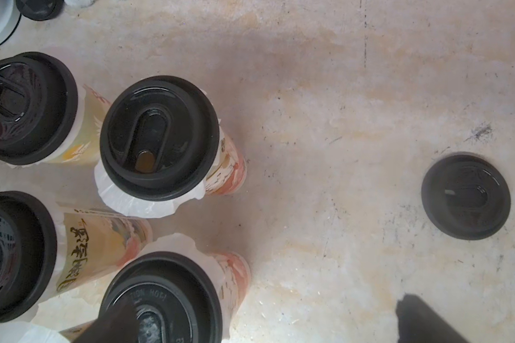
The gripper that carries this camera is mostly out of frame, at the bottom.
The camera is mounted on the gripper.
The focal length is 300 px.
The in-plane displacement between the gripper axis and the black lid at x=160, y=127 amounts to 8 cm to the left and 1 cm up.
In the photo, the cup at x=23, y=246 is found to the left of the gripper.
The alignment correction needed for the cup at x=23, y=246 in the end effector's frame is 17 cm to the left and 6 cm down.
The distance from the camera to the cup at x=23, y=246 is 22 cm.
